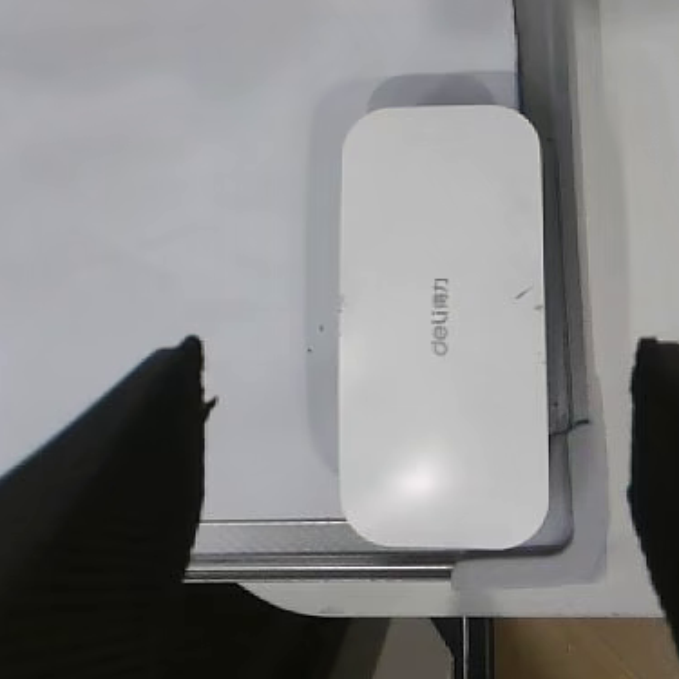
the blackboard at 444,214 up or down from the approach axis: down
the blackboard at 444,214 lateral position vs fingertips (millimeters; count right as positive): 13
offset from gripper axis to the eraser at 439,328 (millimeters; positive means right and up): (10, -66)
